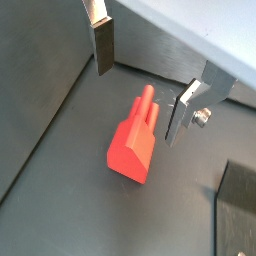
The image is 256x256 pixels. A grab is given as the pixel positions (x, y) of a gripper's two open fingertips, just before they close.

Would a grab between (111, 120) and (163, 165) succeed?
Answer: Yes

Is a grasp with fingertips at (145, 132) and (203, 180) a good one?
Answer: No

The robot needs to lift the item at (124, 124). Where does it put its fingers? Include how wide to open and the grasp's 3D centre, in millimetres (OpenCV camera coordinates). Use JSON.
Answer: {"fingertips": [[106, 137], [159, 162]], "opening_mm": 74, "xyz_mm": [9, 20, 207]}

